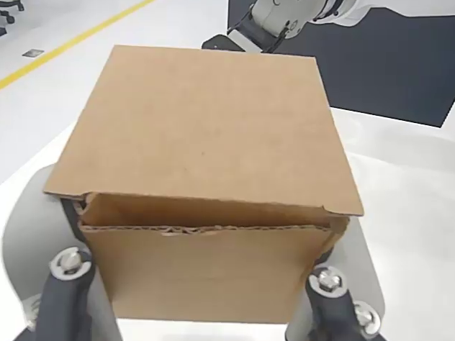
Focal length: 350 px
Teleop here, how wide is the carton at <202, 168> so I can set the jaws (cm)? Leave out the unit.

8.5

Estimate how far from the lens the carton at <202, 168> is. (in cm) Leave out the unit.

9.7

